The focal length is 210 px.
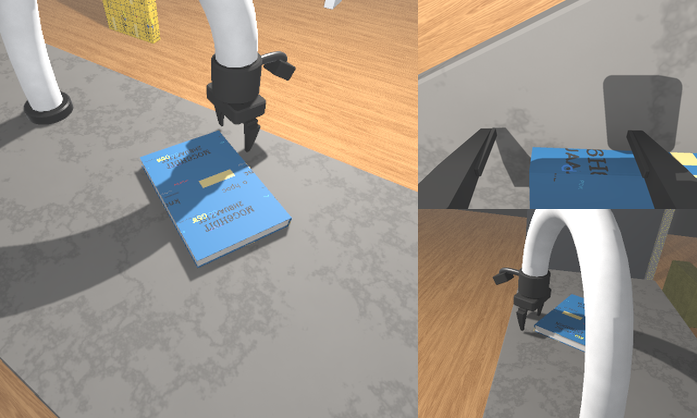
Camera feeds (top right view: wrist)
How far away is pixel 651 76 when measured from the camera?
11.1 cm

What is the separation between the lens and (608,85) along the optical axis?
11.4 centimetres

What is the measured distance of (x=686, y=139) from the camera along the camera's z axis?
13.5 centimetres

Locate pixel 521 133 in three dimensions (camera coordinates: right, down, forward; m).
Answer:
(-0.023, 0.019, 0.132)

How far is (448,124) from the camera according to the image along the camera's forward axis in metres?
0.13

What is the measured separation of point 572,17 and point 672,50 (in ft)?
0.18

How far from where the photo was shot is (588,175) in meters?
0.12

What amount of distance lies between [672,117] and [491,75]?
0.11m

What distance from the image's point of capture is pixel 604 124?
12.8cm

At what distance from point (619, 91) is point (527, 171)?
87 millimetres

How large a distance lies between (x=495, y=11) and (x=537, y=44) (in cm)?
78.2

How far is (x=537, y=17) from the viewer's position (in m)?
0.11

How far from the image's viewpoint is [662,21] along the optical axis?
9.6 cm

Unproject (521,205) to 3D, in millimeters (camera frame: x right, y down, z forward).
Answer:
(-30, 84, 173)

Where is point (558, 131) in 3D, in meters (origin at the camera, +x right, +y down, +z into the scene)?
(0.001, 0.017, 0.131)

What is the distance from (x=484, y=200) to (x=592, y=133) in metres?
0.11

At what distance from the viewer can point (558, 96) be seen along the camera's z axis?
0.12m

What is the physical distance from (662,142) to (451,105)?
5.31 inches
